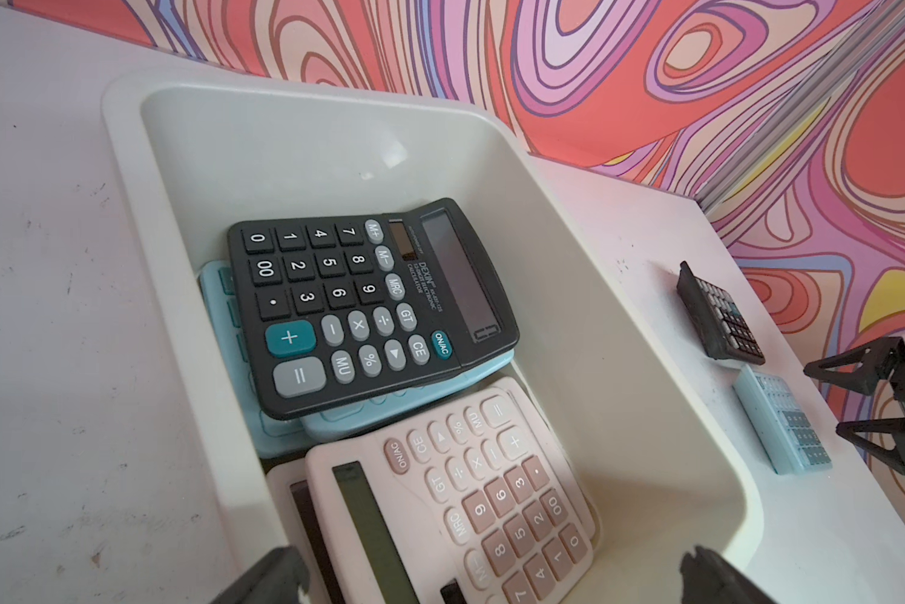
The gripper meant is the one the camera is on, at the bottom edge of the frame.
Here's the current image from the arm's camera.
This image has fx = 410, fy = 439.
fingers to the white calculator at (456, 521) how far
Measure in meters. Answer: 0.118
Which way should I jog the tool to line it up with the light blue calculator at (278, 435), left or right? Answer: left
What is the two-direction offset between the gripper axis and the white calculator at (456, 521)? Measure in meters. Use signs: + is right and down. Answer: (-0.017, 0.082)
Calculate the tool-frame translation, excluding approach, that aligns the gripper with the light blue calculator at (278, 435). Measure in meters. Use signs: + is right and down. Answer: (-0.106, 0.043)
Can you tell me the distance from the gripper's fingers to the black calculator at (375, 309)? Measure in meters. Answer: 0.168
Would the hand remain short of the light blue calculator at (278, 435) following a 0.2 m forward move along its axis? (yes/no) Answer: No.
